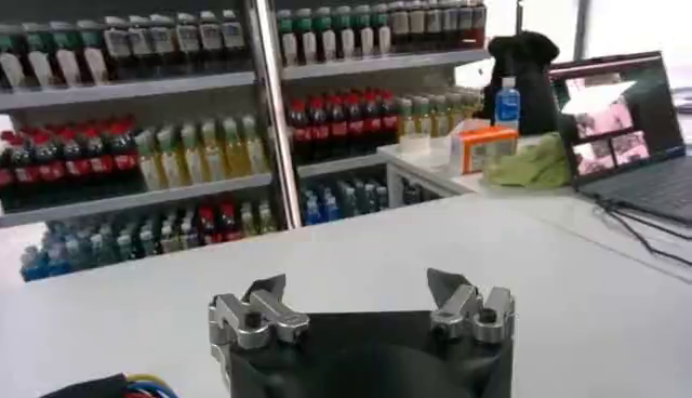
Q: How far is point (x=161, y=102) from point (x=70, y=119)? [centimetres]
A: 34 centimeters
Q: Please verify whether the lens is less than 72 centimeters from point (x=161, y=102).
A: nope
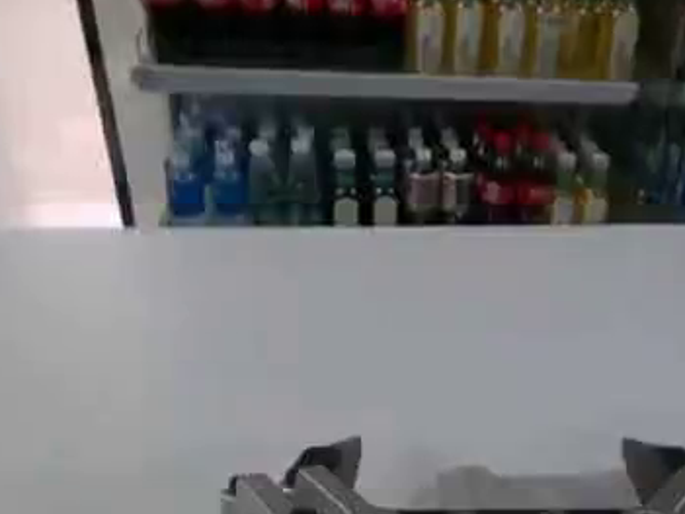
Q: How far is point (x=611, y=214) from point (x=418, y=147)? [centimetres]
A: 43 centimeters
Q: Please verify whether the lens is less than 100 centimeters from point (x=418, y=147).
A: nope
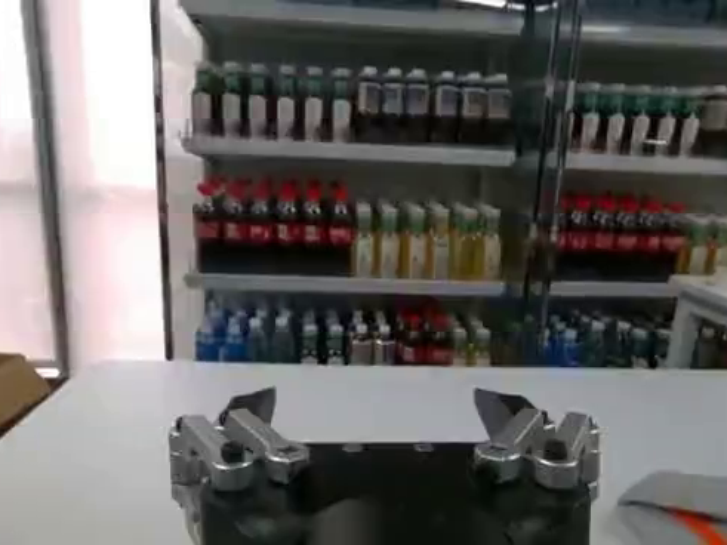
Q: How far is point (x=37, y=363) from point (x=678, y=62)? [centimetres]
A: 263 centimeters
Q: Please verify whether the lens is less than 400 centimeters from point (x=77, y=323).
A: yep
